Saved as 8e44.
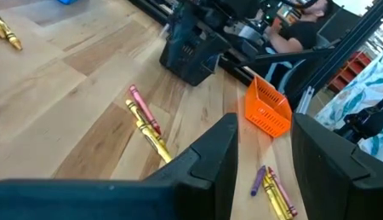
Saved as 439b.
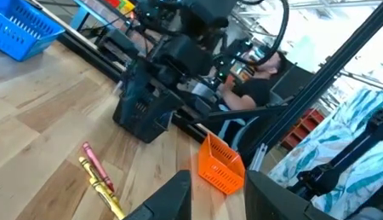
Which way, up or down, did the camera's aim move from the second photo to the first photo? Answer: Down
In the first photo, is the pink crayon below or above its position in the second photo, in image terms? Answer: Above
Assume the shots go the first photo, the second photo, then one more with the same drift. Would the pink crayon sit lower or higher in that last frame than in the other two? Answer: Lower
